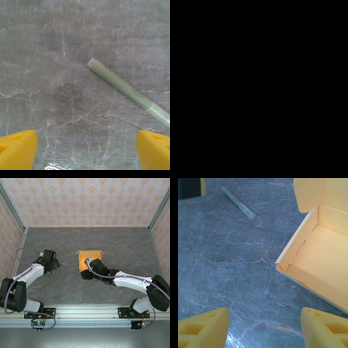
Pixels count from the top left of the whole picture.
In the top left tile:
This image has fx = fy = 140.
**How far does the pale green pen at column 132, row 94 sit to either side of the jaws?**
Right 0.051 m.

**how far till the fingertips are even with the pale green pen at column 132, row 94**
0.068 m.

